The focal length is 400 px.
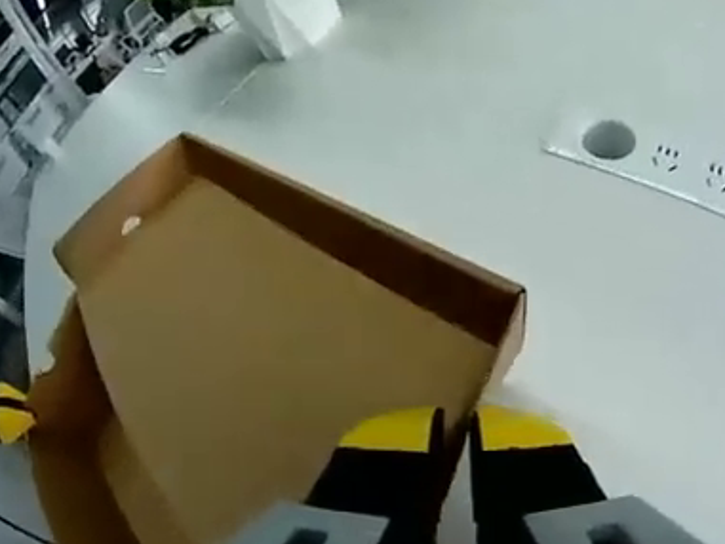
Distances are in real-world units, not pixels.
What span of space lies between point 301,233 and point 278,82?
1.147 ft

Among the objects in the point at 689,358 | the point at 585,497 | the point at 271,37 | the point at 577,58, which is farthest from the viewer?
the point at 271,37

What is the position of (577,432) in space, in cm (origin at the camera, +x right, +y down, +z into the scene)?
(10.4, 8.6, 17.2)

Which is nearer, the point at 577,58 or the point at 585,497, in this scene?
the point at 585,497

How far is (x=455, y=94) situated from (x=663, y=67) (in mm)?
196

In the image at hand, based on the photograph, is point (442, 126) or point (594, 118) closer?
point (594, 118)

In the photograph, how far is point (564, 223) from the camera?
22.7 cm

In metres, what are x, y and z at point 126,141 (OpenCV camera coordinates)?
(-0.483, -0.233, 0.667)

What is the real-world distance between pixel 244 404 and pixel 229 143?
1.189ft

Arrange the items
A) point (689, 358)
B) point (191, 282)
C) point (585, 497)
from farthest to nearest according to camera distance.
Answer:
point (191, 282)
point (689, 358)
point (585, 497)

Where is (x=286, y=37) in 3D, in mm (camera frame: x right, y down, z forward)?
(-121, -313, 477)

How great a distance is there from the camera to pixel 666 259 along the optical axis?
185mm

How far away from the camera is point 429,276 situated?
0.160 meters

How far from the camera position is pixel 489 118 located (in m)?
0.295

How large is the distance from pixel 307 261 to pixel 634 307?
0.182 meters

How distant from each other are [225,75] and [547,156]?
55.2 cm

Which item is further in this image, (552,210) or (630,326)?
(552,210)

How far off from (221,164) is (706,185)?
1.091 ft

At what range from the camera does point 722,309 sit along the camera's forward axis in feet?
0.513

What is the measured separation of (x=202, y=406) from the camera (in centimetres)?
17.8

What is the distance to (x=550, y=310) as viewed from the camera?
20.7 centimetres

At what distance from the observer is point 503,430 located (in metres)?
0.092

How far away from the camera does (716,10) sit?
0.795 ft
